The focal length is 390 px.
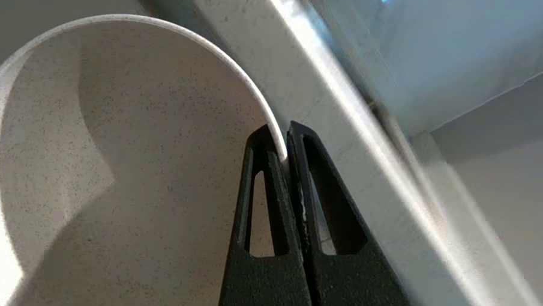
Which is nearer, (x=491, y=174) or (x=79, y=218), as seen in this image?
(x=79, y=218)

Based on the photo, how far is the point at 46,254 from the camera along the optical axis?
17.1 centimetres

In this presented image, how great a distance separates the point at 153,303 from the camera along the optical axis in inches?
7.03

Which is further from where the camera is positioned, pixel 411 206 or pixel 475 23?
pixel 475 23

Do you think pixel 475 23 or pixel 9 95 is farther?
pixel 475 23

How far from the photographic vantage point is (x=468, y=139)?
2.636 ft

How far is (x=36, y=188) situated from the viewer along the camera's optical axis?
0.568 feet

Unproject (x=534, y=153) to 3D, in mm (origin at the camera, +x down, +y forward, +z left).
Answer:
(0, 676, -447)

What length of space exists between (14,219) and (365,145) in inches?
7.59

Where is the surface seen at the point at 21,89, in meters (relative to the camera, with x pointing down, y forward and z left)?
(-0.026, 0.153, 0.102)

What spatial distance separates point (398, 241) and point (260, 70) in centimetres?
15.5

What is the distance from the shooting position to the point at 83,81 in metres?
0.163

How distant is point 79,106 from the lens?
17.1 cm

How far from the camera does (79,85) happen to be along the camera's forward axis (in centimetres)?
16.3

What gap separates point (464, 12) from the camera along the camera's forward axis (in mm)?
795

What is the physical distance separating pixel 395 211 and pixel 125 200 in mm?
175

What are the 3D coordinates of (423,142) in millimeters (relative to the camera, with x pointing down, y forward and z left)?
(-23, 892, -343)

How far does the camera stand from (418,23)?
81.1 centimetres

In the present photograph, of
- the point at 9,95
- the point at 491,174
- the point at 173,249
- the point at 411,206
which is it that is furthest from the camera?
the point at 491,174

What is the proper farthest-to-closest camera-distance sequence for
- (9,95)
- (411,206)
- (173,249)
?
(411,206)
(173,249)
(9,95)

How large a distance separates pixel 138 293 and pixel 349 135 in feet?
0.490

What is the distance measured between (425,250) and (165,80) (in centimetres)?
21.7

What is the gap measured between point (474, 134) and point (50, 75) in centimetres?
82.0
